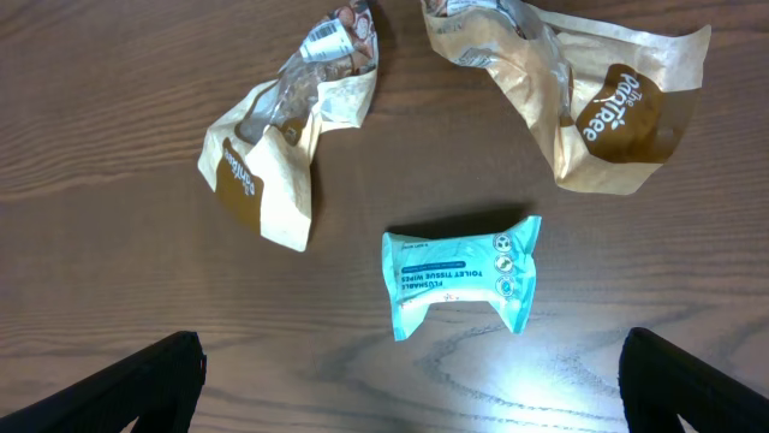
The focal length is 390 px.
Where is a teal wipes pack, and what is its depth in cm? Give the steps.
Pixel: (463, 276)
Opposite edges: (385, 283), (535, 274)
Size in the image = √((535 − 385)² + (283 − 274)²) = 150 px
True size ≈ 11.2 cm
Depth = focal length × true size / size in the image = 390 × 11.2 / 150 = 29.1 cm
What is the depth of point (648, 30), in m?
0.283
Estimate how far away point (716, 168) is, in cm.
27.4
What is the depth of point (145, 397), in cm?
7.1
